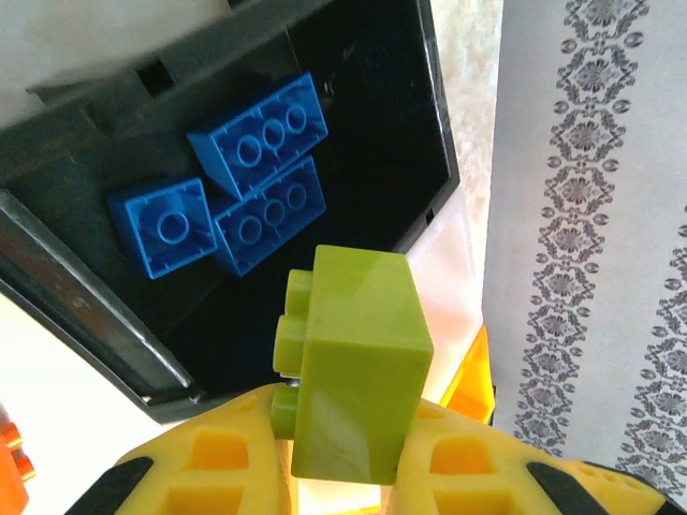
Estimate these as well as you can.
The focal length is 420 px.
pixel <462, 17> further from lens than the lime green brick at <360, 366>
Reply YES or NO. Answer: YES
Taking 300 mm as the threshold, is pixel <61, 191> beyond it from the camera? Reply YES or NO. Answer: NO
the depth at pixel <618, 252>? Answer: Somewhere near 467 mm.
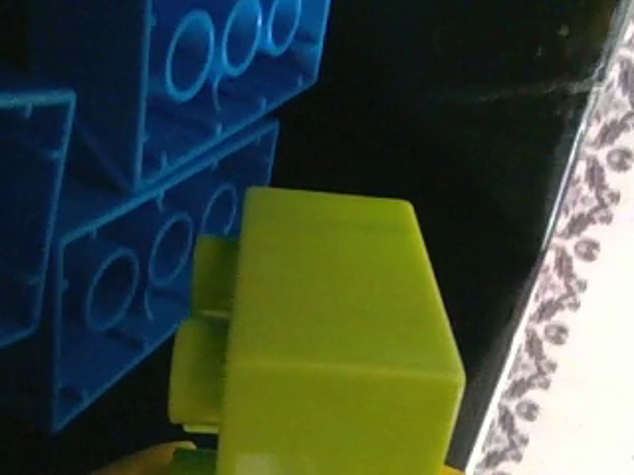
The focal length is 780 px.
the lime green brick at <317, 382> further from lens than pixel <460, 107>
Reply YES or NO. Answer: NO
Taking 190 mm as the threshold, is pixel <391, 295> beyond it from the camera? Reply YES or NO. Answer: NO
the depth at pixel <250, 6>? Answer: Somewhere near 126 mm.
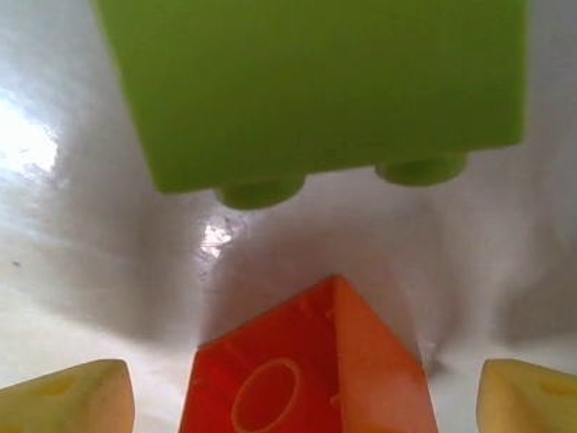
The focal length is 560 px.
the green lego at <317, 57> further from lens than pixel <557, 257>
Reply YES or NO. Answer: NO
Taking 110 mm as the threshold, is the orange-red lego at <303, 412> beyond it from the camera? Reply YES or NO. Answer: NO
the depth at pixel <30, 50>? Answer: Somewhere near 73 mm.
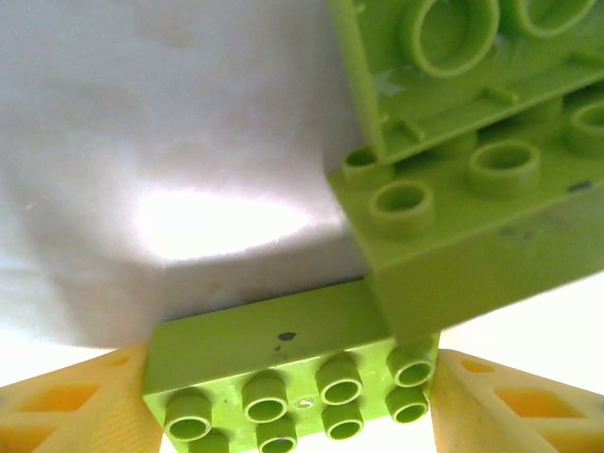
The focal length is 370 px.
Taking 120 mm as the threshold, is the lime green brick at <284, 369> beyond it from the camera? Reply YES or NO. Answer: NO
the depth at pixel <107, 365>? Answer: Somewhere near 78 mm.
